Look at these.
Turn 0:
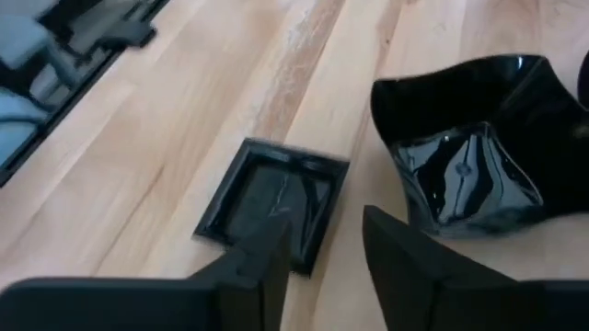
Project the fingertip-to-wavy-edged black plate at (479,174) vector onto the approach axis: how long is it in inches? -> 2 in
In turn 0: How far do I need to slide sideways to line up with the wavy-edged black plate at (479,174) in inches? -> 3 in right
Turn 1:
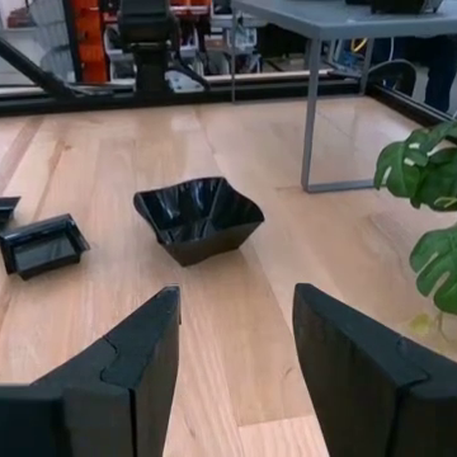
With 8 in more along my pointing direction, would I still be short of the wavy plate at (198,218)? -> yes
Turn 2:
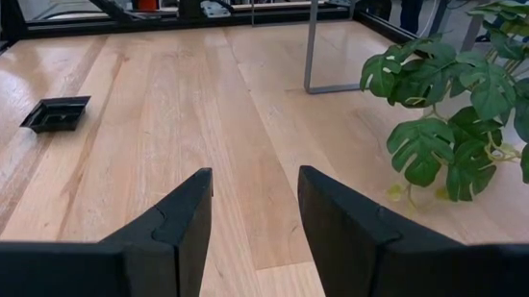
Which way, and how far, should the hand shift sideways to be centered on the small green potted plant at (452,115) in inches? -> 7 in right
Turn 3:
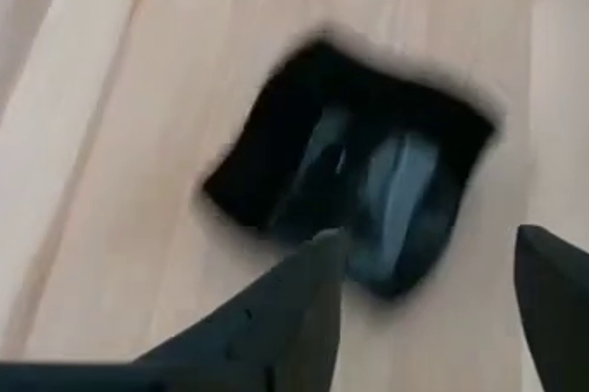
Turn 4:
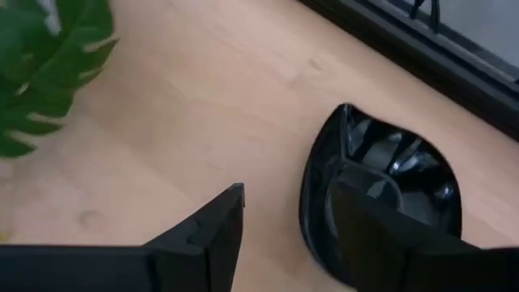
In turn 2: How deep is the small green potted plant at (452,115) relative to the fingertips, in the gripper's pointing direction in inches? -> 5 in
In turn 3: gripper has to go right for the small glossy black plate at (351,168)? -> no
